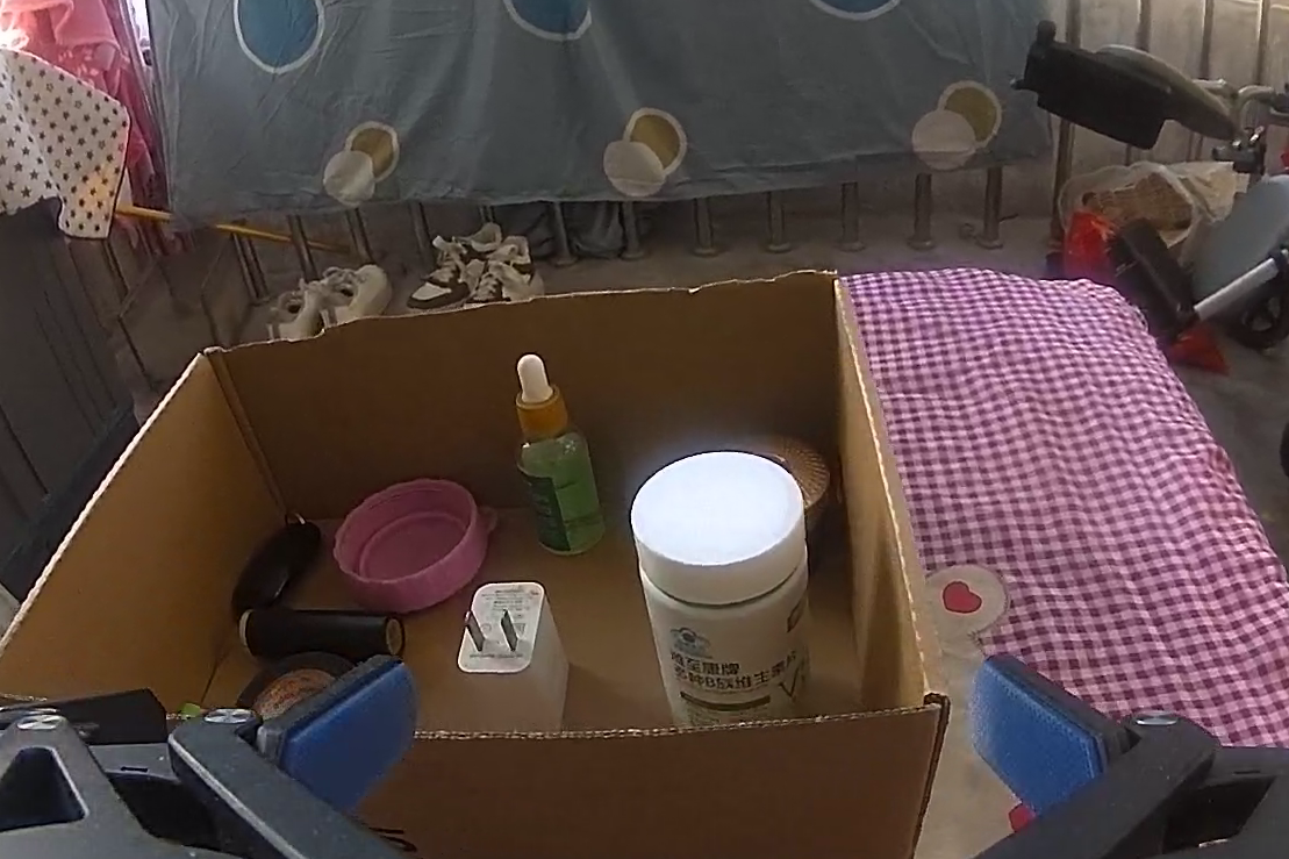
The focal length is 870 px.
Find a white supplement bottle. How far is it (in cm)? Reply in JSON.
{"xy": [717, 527], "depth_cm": 23.9}
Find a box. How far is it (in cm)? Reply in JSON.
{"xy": [621, 804], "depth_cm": 19.9}
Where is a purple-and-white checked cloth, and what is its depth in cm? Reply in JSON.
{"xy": [1060, 464], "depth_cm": 39.4}
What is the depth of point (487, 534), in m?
0.384
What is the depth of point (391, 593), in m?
0.344
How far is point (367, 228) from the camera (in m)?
1.645
